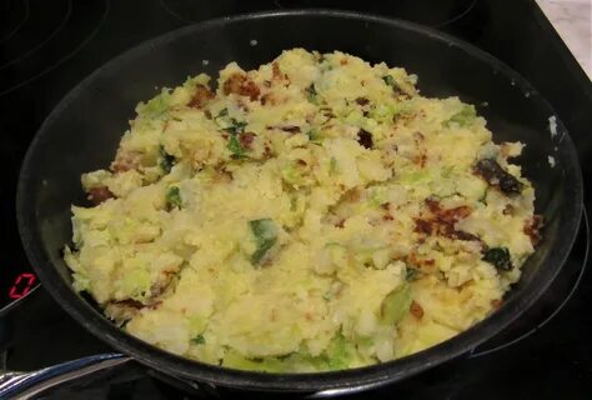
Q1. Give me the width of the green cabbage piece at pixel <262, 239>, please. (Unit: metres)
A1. 0.012 m

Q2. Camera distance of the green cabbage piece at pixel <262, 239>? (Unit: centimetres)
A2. 50.5 cm

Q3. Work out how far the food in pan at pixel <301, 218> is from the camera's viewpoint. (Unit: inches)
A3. 20.6 in

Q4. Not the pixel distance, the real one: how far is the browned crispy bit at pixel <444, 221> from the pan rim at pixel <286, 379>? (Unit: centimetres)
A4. 13.3 cm

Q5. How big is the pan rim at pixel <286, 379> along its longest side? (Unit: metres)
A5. 0.230 m

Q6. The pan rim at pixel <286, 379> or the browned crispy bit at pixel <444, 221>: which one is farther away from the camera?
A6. The browned crispy bit

